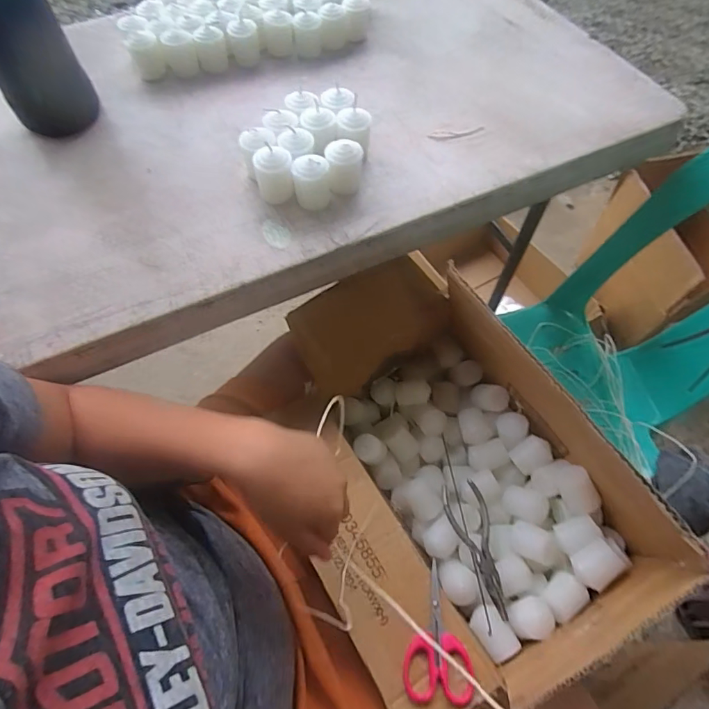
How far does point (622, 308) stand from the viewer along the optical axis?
1.10 metres

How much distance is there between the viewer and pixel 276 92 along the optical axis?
1.853ft

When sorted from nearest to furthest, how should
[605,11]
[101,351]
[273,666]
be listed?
1. [273,666]
2. [101,351]
3. [605,11]

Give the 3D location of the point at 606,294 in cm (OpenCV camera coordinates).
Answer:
(62.6, -15.0, 111.6)

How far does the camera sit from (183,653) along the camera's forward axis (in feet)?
0.86

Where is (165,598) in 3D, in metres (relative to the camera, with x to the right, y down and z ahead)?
(-0.118, 0.152, 0.276)

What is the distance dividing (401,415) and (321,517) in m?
0.31

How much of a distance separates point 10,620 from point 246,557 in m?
0.23

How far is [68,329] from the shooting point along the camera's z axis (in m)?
0.40

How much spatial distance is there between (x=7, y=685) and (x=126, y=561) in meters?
0.09

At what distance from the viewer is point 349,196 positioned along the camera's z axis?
0.48 m

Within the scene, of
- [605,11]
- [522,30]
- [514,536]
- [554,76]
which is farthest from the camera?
[605,11]

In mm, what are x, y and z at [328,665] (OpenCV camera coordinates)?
(-24, 284, 406)

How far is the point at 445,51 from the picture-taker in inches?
24.50

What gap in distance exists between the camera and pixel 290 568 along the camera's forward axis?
0.45m

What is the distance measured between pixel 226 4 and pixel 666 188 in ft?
2.08

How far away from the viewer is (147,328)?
1.337 feet

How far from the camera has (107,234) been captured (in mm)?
445

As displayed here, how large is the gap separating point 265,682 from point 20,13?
0.66 m

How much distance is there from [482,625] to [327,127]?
1.809 ft

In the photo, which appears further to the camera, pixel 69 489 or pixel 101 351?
pixel 101 351

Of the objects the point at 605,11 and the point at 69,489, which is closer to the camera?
the point at 69,489

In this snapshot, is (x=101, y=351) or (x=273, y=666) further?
(x=101, y=351)
